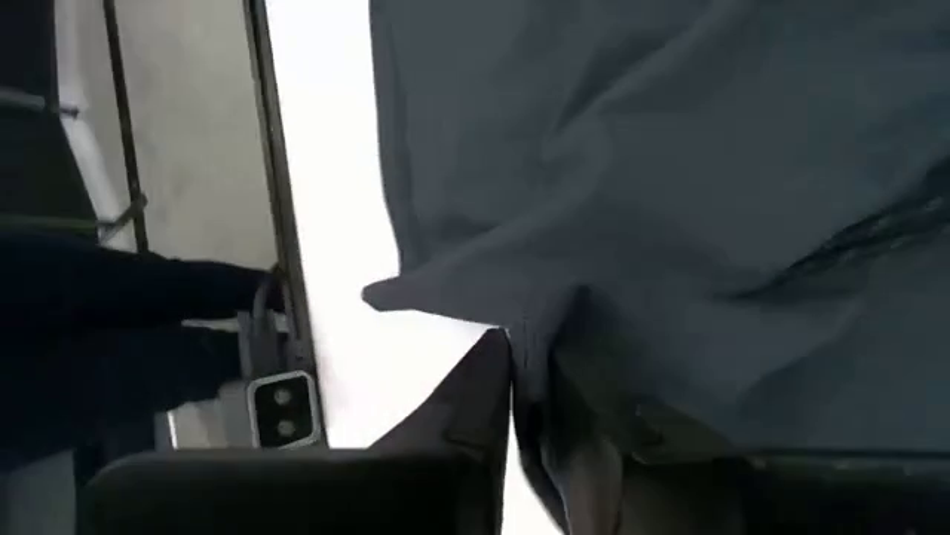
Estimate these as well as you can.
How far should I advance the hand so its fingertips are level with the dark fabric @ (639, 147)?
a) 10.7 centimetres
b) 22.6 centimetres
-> a)
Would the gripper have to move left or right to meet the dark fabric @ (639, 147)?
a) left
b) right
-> b)
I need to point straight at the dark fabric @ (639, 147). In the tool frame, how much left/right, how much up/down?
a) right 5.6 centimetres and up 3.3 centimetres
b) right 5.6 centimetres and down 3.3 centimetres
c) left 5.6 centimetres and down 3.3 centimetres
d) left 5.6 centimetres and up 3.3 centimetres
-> a)
